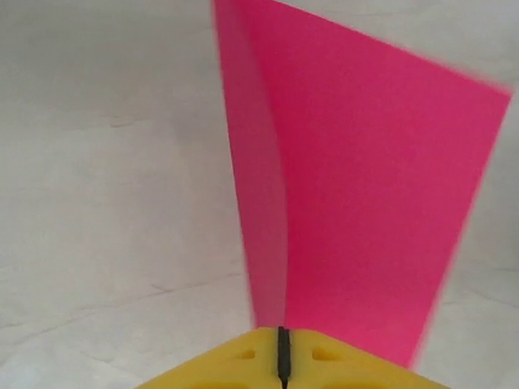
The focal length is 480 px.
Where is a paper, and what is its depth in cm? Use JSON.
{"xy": [362, 140], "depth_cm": 25.4}
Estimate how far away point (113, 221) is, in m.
0.217
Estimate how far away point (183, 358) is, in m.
0.223
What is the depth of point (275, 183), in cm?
24.1
